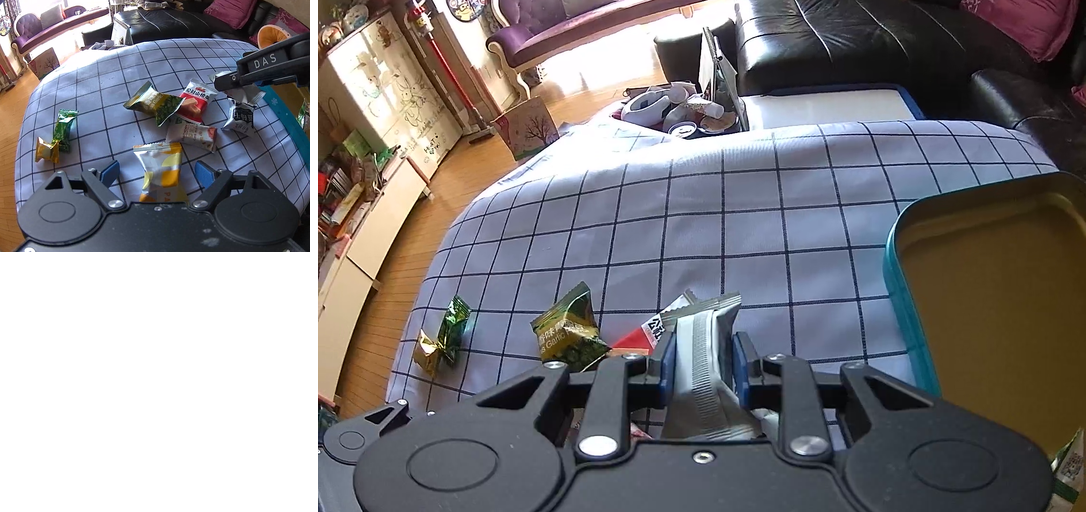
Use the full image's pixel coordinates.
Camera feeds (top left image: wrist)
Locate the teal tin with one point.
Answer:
[286, 120]

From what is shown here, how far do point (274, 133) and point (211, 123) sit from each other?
0.123 m

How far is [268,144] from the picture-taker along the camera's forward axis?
177mm

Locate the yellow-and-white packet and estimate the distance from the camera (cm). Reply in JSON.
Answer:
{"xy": [162, 171], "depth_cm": 14.0}

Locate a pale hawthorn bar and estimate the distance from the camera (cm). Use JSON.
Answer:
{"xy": [193, 135], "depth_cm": 16.6}

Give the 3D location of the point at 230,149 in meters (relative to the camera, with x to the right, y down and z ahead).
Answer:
(0.093, 0.029, 0.171)

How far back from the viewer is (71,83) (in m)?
0.214

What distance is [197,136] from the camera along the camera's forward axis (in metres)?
0.166

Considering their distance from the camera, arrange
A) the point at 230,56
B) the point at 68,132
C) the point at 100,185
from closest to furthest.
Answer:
the point at 100,185
the point at 68,132
the point at 230,56

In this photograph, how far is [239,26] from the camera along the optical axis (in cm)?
110.9

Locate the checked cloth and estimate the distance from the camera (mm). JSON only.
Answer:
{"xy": [116, 81], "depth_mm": 218}

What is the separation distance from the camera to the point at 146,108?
0.171 m

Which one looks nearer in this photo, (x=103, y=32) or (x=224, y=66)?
(x=224, y=66)

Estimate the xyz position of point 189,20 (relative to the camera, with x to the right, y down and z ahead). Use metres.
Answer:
(0.280, -0.994, 1.055)

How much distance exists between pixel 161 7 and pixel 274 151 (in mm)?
1787

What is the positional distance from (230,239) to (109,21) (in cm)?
195.7

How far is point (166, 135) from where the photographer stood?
180mm

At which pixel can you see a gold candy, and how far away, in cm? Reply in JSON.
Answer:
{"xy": [46, 151], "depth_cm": 13.6}

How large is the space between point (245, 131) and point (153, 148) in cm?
12.7

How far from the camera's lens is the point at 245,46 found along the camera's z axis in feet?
1.076

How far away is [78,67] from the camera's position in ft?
0.757

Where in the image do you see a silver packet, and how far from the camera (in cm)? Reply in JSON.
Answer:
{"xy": [248, 95], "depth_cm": 13.8}
